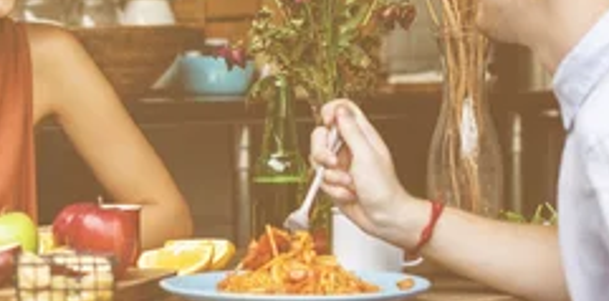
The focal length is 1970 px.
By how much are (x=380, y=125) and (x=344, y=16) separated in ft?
10.8

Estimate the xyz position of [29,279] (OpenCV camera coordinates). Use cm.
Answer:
(-28, 13, 204)

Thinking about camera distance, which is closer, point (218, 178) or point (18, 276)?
point (18, 276)

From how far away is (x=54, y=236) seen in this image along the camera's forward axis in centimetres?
251

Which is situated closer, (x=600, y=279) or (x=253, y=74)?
(x=600, y=279)

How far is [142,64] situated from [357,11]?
2.83 metres

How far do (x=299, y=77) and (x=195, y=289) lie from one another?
53 centimetres

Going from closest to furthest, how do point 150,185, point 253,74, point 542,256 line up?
point 542,256
point 150,185
point 253,74

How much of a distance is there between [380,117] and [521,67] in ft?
4.97

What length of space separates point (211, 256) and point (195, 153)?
147 inches

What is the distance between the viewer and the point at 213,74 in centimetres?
581

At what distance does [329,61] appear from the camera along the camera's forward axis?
2757 mm

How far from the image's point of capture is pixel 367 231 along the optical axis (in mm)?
2450

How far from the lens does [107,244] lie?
8.06ft

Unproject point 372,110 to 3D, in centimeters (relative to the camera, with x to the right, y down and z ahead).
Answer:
(21, -12, 601)

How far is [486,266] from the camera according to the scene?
96.5 inches

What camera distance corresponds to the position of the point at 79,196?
540 centimetres

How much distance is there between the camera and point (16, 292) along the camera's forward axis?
2091 mm

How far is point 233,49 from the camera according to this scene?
2958 mm

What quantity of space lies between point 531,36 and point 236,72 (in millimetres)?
3790

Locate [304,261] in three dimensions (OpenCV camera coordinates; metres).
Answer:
(0.00, 0.13, 2.37)

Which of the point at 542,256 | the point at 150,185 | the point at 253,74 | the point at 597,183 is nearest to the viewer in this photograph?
the point at 597,183
